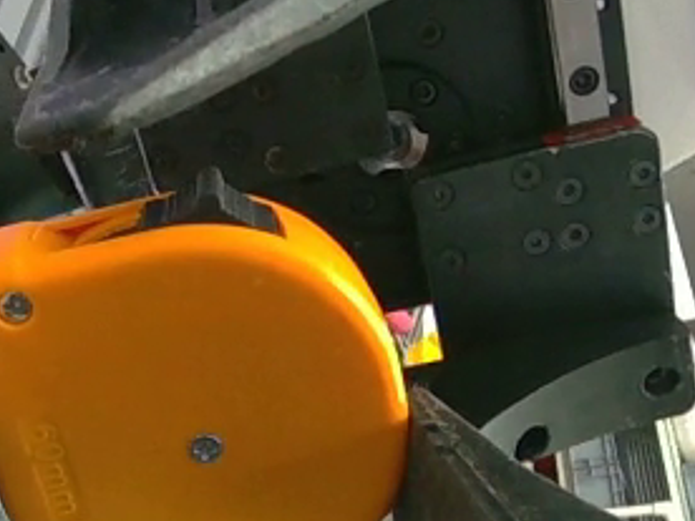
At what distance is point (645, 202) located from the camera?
21.0cm

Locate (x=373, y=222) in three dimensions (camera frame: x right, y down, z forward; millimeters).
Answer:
(5, -8, 218)

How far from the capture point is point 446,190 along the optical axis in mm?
207

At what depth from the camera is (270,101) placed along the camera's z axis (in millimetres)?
196

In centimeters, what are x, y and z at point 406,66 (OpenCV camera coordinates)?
(1.2, -4.1, 21.0)

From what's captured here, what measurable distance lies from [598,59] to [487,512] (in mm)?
134

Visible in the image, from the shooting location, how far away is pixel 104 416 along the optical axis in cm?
12.5

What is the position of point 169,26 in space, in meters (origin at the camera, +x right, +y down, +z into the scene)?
(-0.027, -0.036, 0.147)

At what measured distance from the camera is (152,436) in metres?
0.128

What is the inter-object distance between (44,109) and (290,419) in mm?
51

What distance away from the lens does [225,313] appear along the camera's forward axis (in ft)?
0.401

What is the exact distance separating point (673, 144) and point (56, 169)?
317 mm

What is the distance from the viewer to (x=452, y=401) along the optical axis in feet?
0.643

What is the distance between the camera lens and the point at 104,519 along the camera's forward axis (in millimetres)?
132

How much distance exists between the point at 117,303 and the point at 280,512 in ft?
0.126

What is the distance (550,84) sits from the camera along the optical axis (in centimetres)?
20.9

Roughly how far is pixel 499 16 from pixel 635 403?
0.085m
